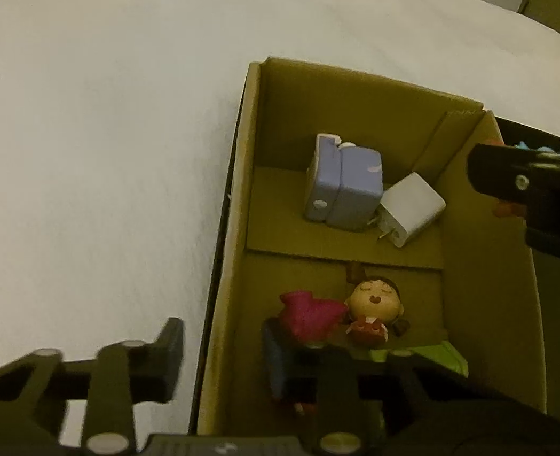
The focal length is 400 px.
As far as I can tell, pixel column 328, row 401 is 7 cm from the camera.
In this image, the depth of pixel column 48, row 316 is roughly 22 cm.
The white bed sheet at column 42, row 143 sits 29 cm from the camera.
From where the picture was taken, pixel column 342, row 328 is about 22 cm away.
The additional distance from the camera to pixel column 407, row 239, beyond pixel column 538, row 381, is 10 cm.
The straight-line distance between pixel column 538, row 381 and the white bed sheet at column 42, row 143 is 38 cm.
Relative to the camera, pixel column 523, row 238 sits at a depth of 18 cm.
The z-distance from the camera to pixel column 77, row 84 is 33 cm.
